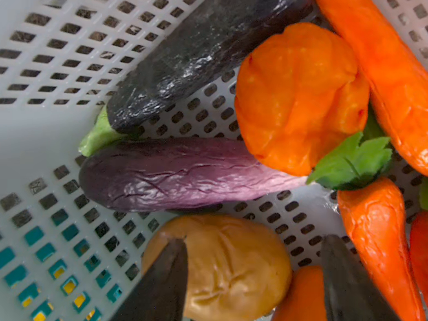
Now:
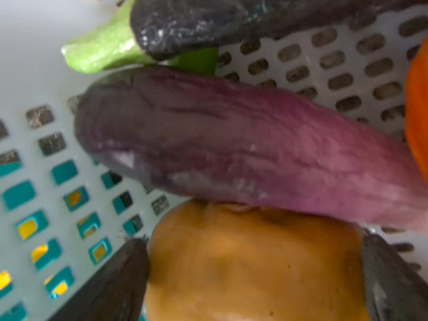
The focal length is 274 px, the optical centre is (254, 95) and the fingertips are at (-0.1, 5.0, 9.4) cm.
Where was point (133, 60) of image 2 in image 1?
[111, 138]
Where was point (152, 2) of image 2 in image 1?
[117, 102]
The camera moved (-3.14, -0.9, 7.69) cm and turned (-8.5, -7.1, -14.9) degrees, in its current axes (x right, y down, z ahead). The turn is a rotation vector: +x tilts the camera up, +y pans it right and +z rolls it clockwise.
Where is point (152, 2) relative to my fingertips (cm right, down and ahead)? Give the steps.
In image 1: (117, 102)
Lens distortion: small, but non-square pixels can throw off triangulation
Estimated depth ≈ 9.1 cm
Right of the camera ≈ -3.4 cm
Down from the camera ≈ -2.9 cm
From the fingertips = (right, down, depth) - fingertips = (-3.4, -2.9, 9.1) - (-0.1, 5.0, 9.4) = (-3.3, -7.9, -0.3) cm
Would the fingertips close on that exact spot? no
